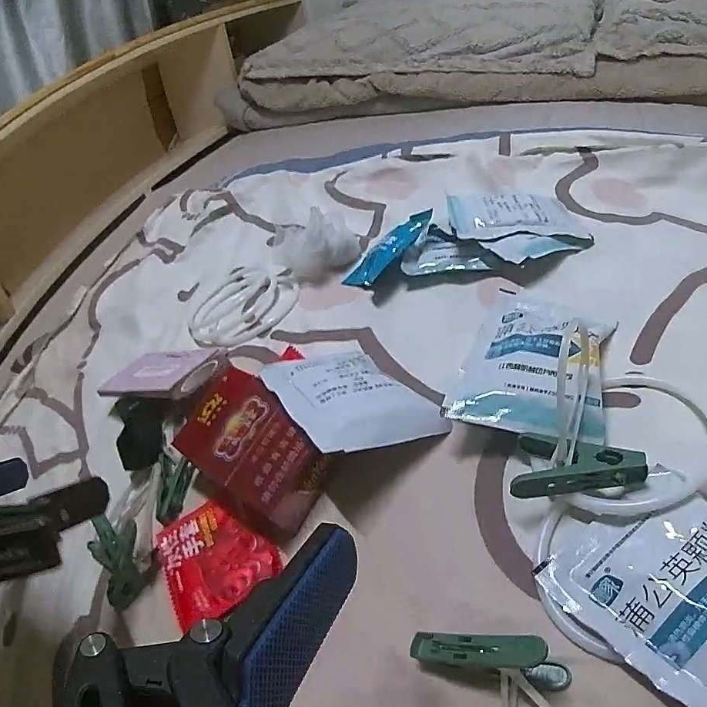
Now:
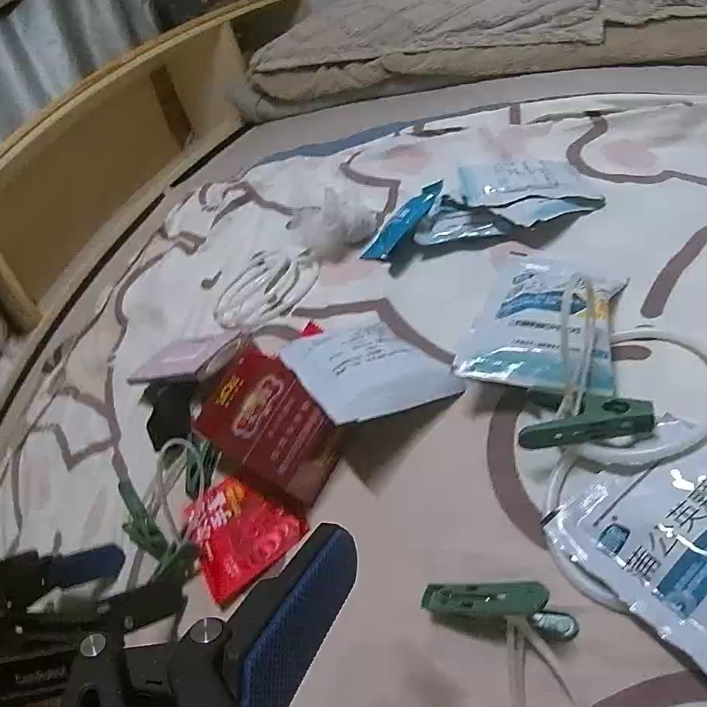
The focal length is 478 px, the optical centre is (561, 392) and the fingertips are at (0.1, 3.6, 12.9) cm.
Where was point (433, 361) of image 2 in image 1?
[421, 399]
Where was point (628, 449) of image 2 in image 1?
[620, 500]
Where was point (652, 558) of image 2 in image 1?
[646, 610]
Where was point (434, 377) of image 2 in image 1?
[423, 414]
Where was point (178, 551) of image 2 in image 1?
[145, 576]
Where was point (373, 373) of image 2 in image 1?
[360, 404]
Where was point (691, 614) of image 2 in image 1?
[685, 665]
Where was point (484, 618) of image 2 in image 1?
[476, 669]
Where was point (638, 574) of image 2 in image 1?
[631, 626]
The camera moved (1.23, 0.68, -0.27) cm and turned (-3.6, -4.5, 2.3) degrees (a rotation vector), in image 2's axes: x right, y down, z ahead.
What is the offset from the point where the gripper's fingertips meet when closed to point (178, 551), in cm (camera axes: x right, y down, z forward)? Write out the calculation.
Same point in image 1: (145, 576)
Lens distortion: too large to triangulate
Depth by eye: about 16.9 cm
Right of the camera: about -18.9 cm
Down from the camera: about 7.9 cm
From the fingertips = (right, down, depth) - fingertips = (-18.9, 7.9, 16.9) - (0.1, 3.6, 12.9) = (-19.0, 4.3, 4.0) cm
Between the fingers? no
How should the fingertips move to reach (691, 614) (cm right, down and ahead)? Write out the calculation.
Same point in image 1: (685, 665)
Lens distortion: too large to triangulate
Depth by eye: about 13.2 cm
Right of the camera: about 4.0 cm
Down from the camera: about 6.8 cm
From the fingertips = (right, down, depth) - fingertips = (4.0, 6.8, 13.2) - (0.1, 3.6, 12.9) = (3.9, 3.2, 0.3) cm
Between the fingers? no
